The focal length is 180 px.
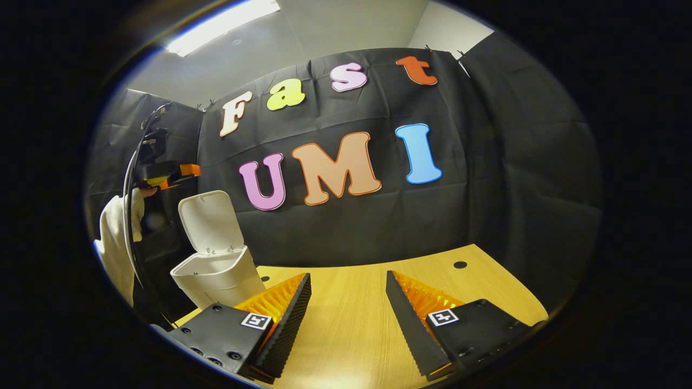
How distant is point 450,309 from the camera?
2.53 inches

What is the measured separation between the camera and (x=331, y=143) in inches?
27.75

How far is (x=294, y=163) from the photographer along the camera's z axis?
75.4 cm

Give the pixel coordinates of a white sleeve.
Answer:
(116,237)

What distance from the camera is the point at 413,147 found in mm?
640

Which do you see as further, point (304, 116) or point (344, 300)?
point (304, 116)

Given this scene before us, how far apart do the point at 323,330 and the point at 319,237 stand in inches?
18.88

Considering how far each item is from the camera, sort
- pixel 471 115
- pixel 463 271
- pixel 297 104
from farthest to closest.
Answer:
pixel 297 104 → pixel 471 115 → pixel 463 271

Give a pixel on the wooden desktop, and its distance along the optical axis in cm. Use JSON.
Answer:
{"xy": [351, 329], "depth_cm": 33.8}

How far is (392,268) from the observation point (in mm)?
608

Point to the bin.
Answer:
(219, 273)

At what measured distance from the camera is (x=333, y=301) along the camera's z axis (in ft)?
1.57

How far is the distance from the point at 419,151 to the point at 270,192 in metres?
0.70

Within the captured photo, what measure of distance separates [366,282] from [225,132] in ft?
3.97

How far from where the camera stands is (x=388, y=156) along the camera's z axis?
66.7cm

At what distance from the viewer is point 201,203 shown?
35.1cm

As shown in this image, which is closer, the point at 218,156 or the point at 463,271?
the point at 463,271

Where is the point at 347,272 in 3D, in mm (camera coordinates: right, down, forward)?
(22, 268, 651)

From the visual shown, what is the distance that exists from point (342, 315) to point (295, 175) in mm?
650

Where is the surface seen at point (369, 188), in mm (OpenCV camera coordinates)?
(109, -104, 699)
